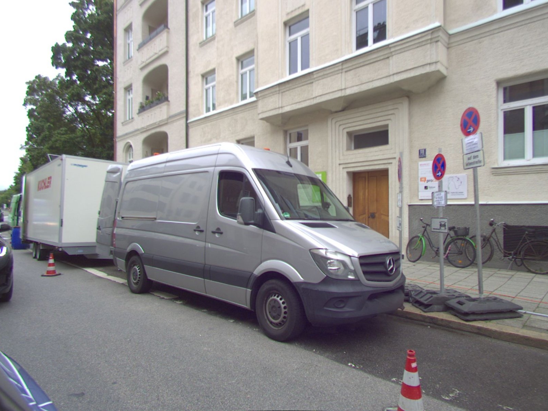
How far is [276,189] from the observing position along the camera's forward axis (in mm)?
4308

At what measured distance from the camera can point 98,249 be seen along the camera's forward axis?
306 inches

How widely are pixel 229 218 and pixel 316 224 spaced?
1265mm

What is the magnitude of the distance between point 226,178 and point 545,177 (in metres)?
6.95

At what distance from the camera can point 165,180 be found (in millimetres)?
6027

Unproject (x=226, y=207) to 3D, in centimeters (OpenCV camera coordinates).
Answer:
(-67, 3, 485)

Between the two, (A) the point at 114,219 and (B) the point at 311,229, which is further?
(A) the point at 114,219

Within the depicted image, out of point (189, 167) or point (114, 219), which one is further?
point (114, 219)

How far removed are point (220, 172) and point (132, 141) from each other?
797 inches

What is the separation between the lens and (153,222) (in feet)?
19.9

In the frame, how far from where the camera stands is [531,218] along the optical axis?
24.0ft

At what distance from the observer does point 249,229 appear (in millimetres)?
4303

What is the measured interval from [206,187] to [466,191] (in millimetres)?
6670

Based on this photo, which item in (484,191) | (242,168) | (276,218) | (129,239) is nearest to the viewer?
(276,218)

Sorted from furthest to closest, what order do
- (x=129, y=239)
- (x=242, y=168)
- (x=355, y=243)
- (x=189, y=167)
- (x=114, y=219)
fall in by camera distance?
1. (x=114, y=219)
2. (x=129, y=239)
3. (x=189, y=167)
4. (x=242, y=168)
5. (x=355, y=243)

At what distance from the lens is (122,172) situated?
758 cm

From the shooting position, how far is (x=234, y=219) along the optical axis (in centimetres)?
459

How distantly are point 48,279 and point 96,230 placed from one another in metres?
1.45

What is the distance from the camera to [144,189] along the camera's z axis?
6536 millimetres

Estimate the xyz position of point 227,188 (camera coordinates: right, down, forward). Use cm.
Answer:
(-67, -23, 495)

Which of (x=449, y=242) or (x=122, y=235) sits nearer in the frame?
(x=122, y=235)

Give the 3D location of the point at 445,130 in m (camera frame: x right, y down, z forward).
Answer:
(4.45, -1.90, 8.70)

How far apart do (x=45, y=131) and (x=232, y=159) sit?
35180 mm
